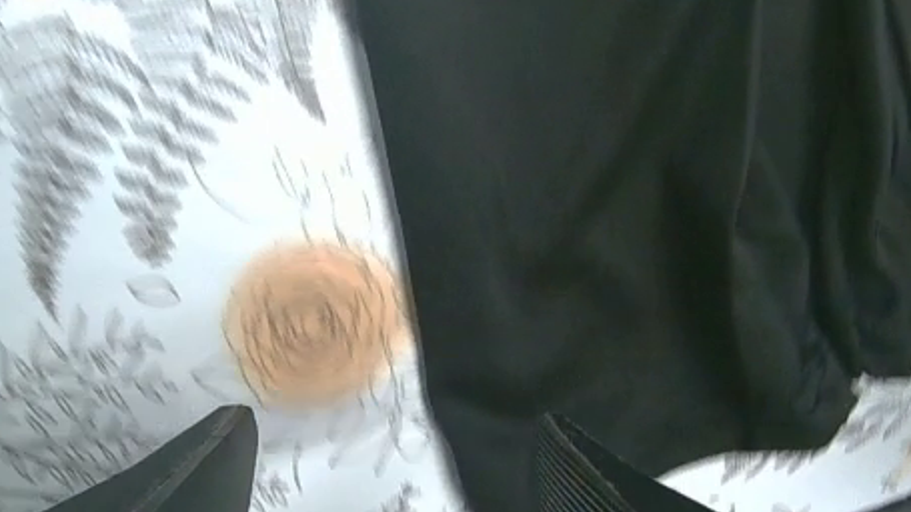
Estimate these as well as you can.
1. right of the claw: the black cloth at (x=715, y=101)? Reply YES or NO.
YES.
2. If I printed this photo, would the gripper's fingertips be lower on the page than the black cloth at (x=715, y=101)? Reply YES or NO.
YES.
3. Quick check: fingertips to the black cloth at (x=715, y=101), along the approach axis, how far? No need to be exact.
8 cm.
